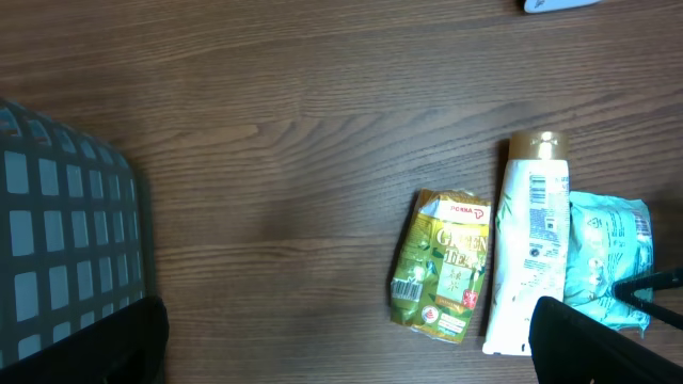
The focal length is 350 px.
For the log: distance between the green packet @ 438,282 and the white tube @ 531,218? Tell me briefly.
Roughly 101 mm.
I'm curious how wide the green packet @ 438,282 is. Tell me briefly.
Maybe 74 mm.
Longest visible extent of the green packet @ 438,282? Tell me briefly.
It's 128 mm long.
